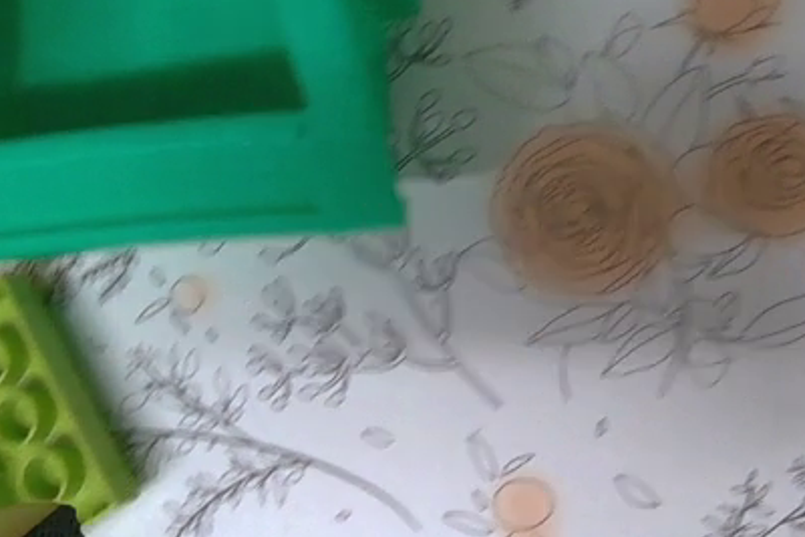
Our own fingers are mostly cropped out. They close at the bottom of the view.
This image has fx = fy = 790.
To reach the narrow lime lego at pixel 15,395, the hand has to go left.
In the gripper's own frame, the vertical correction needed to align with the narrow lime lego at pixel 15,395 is 42 millimeters down.
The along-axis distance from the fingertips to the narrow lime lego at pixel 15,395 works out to 85 millimeters.
